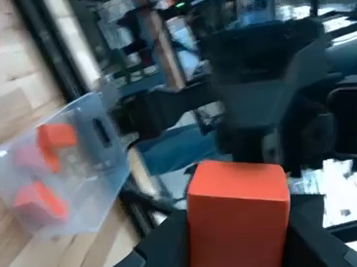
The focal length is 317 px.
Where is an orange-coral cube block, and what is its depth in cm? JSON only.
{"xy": [238, 222], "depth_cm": 9.2}
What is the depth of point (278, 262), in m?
0.09
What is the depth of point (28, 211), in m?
0.37
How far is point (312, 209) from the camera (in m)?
0.21
